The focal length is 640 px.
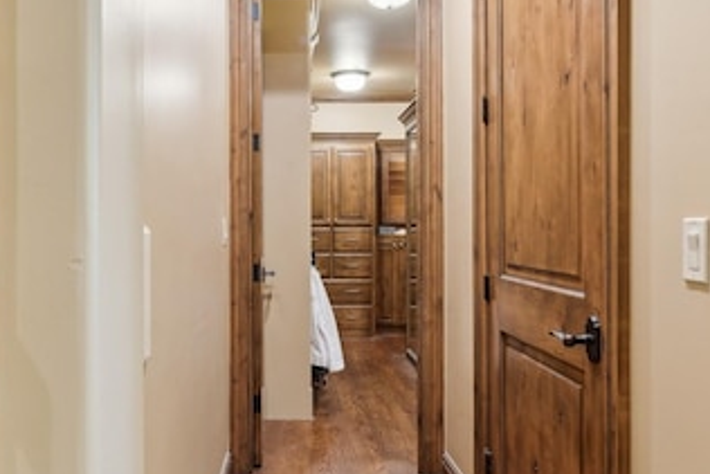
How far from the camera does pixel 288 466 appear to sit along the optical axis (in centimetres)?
309

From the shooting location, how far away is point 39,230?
0.63 m

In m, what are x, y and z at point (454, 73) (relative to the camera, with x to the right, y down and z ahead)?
(0.41, -0.70, 2.85)

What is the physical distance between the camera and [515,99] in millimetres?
2152

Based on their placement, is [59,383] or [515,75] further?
[515,75]

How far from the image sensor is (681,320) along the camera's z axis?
4.37 ft

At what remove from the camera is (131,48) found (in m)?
0.76

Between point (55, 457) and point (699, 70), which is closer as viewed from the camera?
point (55, 457)

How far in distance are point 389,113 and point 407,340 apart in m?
2.74

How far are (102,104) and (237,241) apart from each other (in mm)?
2295

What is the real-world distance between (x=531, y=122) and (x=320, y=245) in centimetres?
514

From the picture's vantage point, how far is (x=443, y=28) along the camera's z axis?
2982 millimetres

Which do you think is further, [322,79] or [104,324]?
[322,79]

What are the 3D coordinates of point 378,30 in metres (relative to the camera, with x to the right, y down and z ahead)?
(0.15, -1.67, 5.29)

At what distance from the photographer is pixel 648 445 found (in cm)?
143

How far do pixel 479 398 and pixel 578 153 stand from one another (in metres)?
1.09

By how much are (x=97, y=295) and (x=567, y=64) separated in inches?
57.5

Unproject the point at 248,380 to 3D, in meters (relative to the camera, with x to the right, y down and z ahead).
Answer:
(-0.52, 0.68, 2.97)

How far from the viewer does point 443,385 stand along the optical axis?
3.04 metres

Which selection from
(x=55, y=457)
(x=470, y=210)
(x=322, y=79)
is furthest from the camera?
(x=322, y=79)

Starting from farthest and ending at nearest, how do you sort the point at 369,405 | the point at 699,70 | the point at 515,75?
the point at 369,405 → the point at 515,75 → the point at 699,70

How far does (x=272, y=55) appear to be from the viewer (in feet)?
12.5

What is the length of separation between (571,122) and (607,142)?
0.21m
